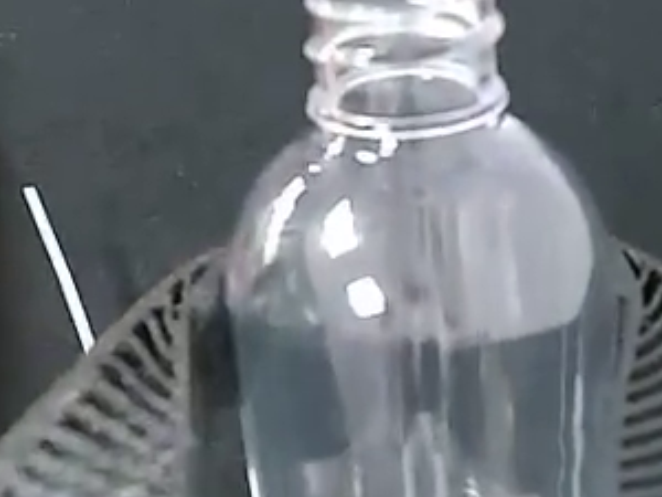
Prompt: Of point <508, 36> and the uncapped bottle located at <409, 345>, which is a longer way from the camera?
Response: I think point <508, 36>.

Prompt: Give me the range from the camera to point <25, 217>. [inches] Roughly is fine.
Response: Around 13 in.

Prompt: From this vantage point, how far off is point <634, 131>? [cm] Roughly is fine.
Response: I'd estimate 29 cm.

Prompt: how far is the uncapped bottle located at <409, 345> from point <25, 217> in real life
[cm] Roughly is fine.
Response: Somewhere around 24 cm.

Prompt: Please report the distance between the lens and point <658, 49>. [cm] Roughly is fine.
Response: Looks like 30 cm.

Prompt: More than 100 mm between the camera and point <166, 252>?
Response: Yep.

